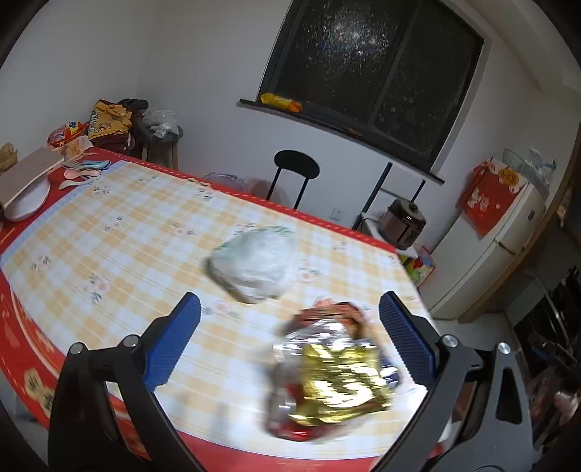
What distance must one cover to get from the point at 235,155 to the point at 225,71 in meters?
0.564

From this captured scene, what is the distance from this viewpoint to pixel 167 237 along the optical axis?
0.457 metres

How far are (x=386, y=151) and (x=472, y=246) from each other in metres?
0.982

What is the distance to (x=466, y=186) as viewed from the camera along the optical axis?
144.7 centimetres

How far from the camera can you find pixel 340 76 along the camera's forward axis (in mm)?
1160

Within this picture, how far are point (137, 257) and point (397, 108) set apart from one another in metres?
1.690

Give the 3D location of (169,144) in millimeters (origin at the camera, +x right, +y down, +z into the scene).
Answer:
(-767, -560, 1186)

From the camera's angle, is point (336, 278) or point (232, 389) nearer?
point (232, 389)

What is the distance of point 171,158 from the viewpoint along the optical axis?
1.251 metres

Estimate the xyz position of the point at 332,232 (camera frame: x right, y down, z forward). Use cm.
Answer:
(13.0, -0.1, 68.7)

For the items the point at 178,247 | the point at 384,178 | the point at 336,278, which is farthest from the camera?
the point at 384,178

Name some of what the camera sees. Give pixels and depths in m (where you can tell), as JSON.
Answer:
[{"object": "crumpled gold-and-silver wrapper", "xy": [334, 381], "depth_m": 0.236}, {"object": "clear plastic bag", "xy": [254, 265]}, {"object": "desk", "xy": [120, 232], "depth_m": 0.410}]

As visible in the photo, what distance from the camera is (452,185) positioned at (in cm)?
147.7

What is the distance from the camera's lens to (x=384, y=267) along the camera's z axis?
2.069 ft

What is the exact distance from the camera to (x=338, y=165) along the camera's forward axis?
4.689 feet

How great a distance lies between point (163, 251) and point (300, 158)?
86.8 centimetres

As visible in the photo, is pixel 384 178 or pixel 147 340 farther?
pixel 384 178

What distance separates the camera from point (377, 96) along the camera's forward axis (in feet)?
4.028
